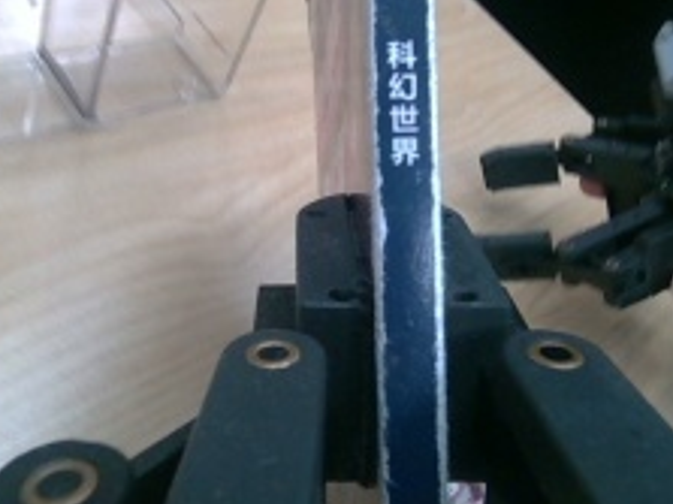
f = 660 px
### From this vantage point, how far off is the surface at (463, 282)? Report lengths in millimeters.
86

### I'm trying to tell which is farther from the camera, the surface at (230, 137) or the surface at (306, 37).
surface at (306, 37)

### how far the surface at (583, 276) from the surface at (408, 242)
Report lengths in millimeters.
240

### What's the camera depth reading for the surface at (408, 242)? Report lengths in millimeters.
71

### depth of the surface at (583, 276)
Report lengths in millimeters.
289

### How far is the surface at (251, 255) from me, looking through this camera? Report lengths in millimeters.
296

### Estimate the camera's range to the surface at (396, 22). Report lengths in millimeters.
71

